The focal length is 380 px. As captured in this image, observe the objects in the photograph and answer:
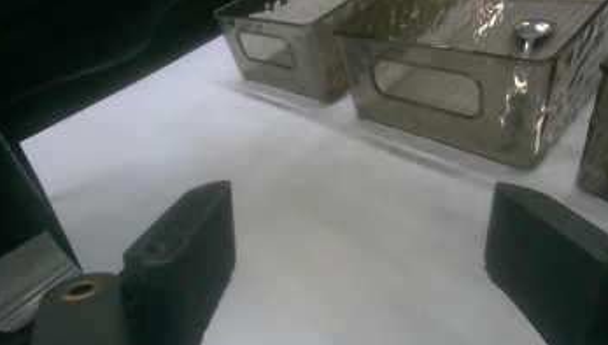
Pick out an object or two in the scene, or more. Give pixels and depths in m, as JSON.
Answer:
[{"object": "spoon", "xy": [531, 32], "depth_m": 0.339}]

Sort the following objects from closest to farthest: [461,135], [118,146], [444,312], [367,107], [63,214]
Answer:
1. [444,312]
2. [461,135]
3. [367,107]
4. [63,214]
5. [118,146]

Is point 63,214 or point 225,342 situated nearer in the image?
point 225,342

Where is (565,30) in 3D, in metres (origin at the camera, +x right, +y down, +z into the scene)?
(0.237, -0.129, 0.333)

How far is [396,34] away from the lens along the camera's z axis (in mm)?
327

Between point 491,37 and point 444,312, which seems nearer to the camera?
point 444,312

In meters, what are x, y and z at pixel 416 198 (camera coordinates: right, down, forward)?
(0.072, 0.017, 0.241)

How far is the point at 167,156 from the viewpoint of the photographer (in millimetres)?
366

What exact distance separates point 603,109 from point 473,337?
4.91 inches

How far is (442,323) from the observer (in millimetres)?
179

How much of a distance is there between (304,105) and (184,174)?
0.412 ft

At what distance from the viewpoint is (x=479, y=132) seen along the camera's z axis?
0.769 ft

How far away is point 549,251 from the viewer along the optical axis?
7.2 centimetres

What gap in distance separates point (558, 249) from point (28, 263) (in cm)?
166.0

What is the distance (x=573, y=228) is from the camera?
0.229 ft

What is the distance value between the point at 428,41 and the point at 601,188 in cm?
21.8

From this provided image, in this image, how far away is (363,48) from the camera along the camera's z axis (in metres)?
0.27

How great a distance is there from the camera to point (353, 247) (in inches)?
8.97
